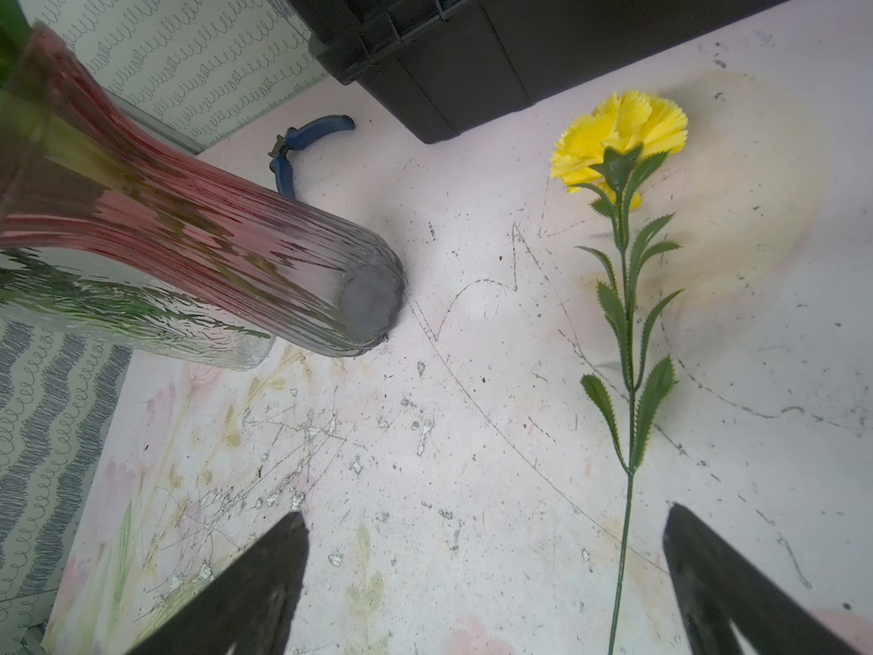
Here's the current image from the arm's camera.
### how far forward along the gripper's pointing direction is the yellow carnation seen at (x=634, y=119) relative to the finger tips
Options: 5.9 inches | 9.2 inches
5.9 inches

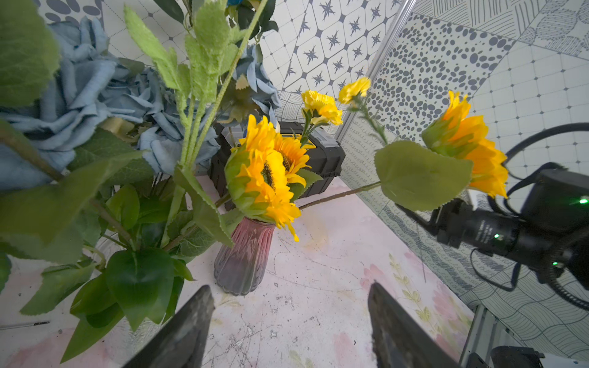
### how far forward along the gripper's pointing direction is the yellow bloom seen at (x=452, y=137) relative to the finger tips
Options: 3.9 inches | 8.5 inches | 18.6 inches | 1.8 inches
3.9 inches

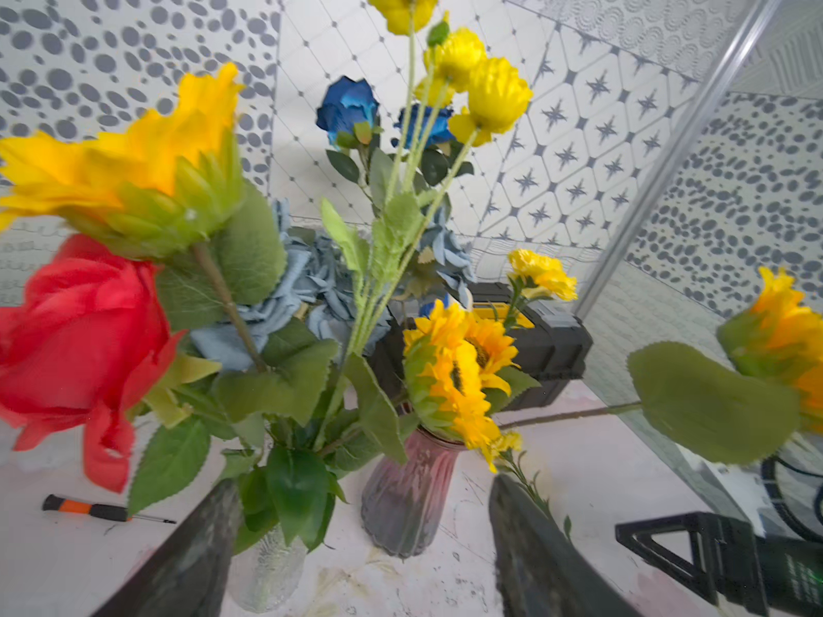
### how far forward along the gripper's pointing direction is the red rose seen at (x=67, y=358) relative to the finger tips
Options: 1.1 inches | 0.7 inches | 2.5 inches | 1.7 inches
1.1 inches

